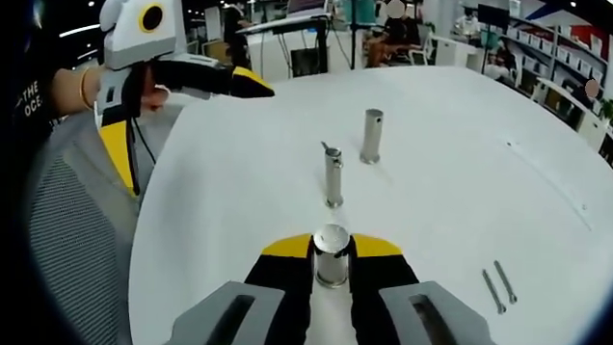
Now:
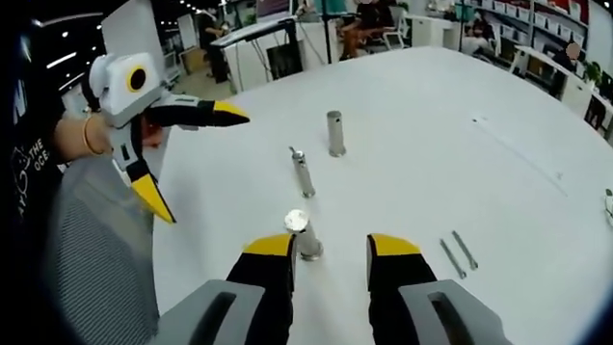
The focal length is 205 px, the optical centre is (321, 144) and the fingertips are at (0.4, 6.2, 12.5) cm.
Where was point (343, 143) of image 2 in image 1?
[378, 148]
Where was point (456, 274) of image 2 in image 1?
[496, 308]
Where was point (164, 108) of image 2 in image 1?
[175, 63]
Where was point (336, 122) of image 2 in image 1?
[376, 123]
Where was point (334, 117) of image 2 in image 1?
[375, 115]
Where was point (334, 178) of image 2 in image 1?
[366, 188]
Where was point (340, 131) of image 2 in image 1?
[378, 134]
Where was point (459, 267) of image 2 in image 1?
[499, 301]
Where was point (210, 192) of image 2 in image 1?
[214, 180]
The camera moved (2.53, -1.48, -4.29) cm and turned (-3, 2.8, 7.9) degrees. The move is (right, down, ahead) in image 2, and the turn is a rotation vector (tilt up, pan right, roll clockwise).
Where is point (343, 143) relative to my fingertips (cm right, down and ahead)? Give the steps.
Same point in image 1: (378, 148)
Lens distortion: small
With the camera's turn undone = (378, 148) rotated by (3, -2.8, -7.9) degrees = (367, 130)
Shift in x = 367 - 343 = 24 px
Pixels from centre = 367 - 321 = 46 px
Depth = (focal length × move right - pixels from centre × move ahead) / shift = (205 × 2.53 - 46 × (-4.29)) / 24 = (518.65 - (-197.34)) / 24 = 715.99 / 24 = 29.8 cm
Right of the camera = (x - centre x) × depth / focal length = (343 - 321) × 29.8 / 205 = 3.2 cm
Down from the camera = (y - centre y) × depth / focal length = (143 - 144) × 29.8 / 205 = -0.1 cm
From the fingertips = (right, down, depth) - fingertips = (3.2, -0.1, 29.8) - (0.4, 6.2, 12.5) = (2.8, -6.3, 17.3) cm
Between the fingers? no
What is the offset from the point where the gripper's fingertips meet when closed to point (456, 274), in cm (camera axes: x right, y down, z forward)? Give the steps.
Same point in image 1: (496, 308)
Lens distortion: too large to triangulate
Depth by eye ≈ 13.6 cm
Right of the camera ≈ 13.2 cm
Down from the camera ≈ 12.6 cm
From the fingertips = (right, down, depth) - fingertips = (13.2, 12.6, 13.6) - (0.4, 6.2, 12.5) = (12.8, 6.4, 1.1) cm
Between the fingers? no
